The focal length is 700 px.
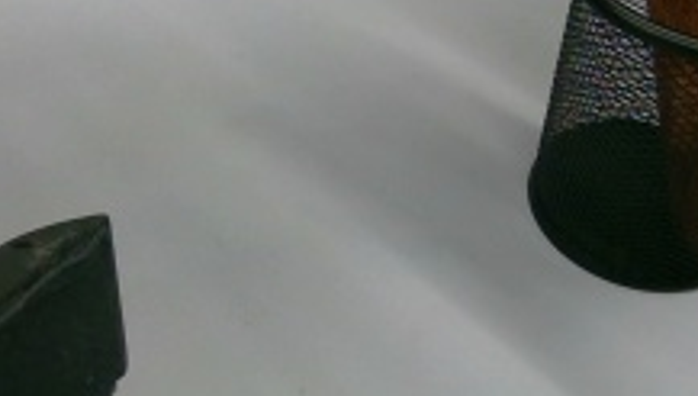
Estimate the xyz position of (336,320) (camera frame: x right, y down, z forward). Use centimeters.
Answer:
(-0.4, 4.0, 22.8)

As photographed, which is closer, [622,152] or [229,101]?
[622,152]

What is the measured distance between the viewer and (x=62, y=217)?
263 millimetres

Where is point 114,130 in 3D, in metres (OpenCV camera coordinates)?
(-0.096, -0.028, 0.295)

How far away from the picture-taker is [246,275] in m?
0.242

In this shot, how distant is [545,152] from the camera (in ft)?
0.788

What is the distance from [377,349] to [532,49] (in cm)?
17.4

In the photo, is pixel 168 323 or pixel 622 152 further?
pixel 168 323

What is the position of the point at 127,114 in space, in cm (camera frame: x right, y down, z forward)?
(-9.3, -3.5, 30.1)

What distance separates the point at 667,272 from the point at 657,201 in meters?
0.031

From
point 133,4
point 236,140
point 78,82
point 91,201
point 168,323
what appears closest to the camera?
point 168,323

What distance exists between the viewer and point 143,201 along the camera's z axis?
0.878 feet

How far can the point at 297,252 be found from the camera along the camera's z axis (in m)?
0.248

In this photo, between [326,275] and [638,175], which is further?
[326,275]

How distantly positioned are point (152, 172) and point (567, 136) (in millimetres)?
157

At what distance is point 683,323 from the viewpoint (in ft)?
0.726

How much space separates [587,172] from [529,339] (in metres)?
0.056

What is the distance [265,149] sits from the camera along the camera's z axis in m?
0.284

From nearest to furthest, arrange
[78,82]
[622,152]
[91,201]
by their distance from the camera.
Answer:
[622,152]
[91,201]
[78,82]

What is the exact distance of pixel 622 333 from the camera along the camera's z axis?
220mm

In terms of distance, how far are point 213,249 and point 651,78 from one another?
6.06 inches

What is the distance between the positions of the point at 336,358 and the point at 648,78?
122 millimetres

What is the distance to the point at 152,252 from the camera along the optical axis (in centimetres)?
25.1
